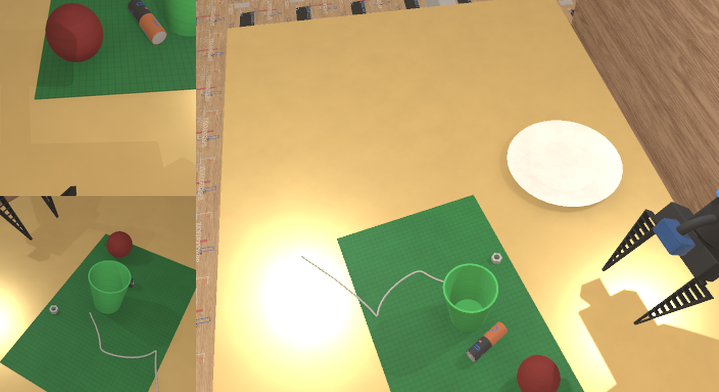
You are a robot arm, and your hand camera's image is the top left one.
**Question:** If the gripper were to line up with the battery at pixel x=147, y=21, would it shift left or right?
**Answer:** Right.

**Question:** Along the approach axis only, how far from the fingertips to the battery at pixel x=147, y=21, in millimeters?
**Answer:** ~147 mm.

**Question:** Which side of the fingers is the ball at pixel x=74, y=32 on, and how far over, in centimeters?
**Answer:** Left: 6.5 cm.

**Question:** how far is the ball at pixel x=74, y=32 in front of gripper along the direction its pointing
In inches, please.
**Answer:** ~3.5 in.

